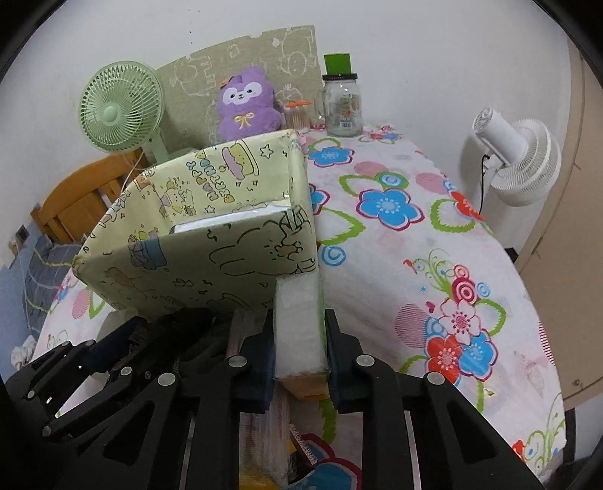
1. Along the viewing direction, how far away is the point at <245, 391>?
66 mm.
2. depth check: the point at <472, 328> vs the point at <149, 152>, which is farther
The point at <149, 152>.
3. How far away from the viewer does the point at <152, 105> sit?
312 mm.
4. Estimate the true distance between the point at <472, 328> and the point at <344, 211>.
185 mm.
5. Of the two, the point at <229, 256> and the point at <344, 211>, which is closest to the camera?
The point at <229, 256>.
